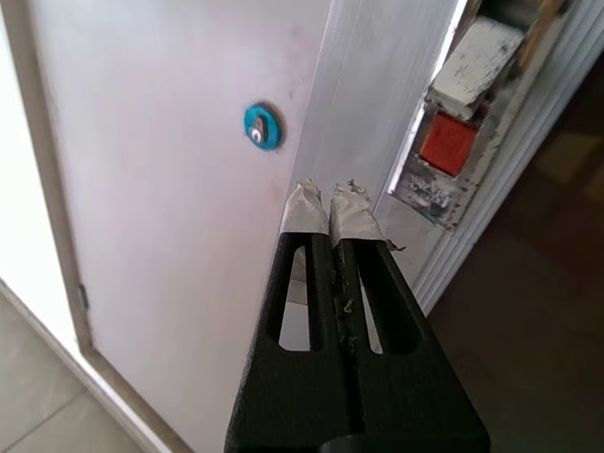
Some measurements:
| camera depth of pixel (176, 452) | 43 inches. |
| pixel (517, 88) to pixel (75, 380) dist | 56 inches. |
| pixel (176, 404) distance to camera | 40 inches. |
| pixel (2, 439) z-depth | 47 inches. |
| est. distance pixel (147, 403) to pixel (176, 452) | 6 inches. |
